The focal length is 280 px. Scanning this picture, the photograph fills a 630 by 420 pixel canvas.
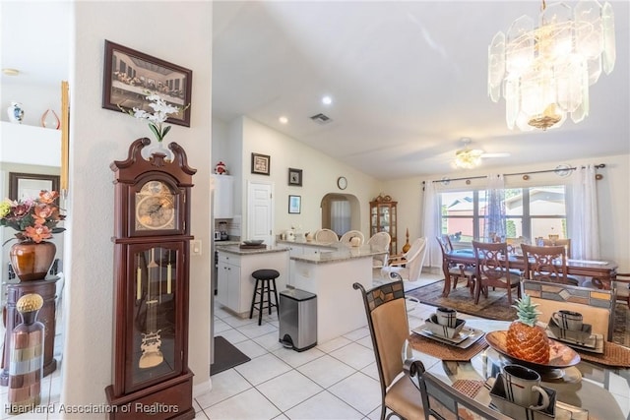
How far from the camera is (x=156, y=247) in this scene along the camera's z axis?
1.77m

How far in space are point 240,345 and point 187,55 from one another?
9.04 ft

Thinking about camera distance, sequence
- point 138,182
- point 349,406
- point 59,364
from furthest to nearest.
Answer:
point 59,364 > point 349,406 > point 138,182

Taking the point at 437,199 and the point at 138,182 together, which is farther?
the point at 437,199

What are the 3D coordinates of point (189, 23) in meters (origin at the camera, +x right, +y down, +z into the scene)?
(-0.97, -1.44, 2.17)

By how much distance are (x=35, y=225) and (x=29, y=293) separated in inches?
23.2

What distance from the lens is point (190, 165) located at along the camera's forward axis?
2150 mm

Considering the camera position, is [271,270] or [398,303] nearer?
[398,303]

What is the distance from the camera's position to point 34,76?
3.39m

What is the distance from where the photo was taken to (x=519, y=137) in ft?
14.5

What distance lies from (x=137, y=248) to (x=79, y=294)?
472 mm

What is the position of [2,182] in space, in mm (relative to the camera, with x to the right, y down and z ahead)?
(-4097, -361, 3689)

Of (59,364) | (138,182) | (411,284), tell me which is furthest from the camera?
(411,284)

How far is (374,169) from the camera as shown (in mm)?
7012

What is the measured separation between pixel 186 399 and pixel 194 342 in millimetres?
373

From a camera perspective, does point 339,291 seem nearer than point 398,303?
No

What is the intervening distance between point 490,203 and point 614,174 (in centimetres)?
182

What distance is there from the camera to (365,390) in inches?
87.5

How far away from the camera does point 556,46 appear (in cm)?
202

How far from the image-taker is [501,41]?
2219 mm

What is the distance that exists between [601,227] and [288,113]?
5.57 metres

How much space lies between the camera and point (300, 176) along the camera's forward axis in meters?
6.01

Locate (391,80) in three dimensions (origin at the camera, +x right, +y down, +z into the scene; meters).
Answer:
(0.94, -1.60, 3.46)
